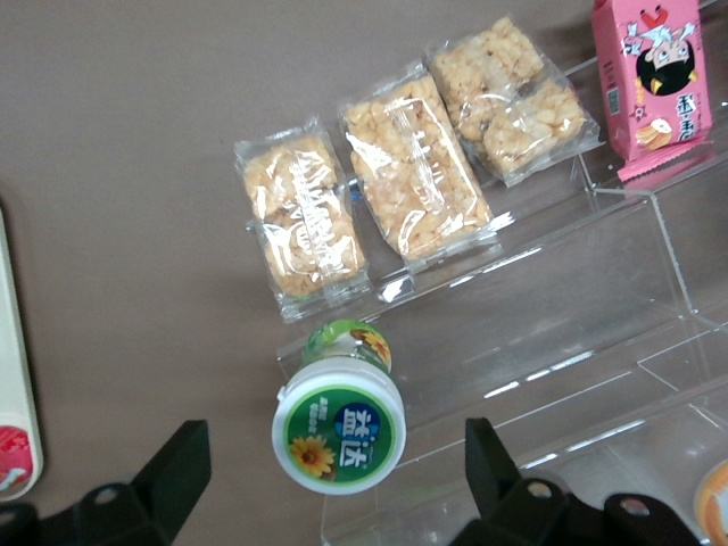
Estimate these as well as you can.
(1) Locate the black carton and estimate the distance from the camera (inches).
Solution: not in view
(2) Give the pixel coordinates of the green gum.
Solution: (x=338, y=423)
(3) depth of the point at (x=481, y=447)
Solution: about 4.6 inches
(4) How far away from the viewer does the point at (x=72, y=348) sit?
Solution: about 13.8 inches
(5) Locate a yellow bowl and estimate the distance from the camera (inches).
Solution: not in view
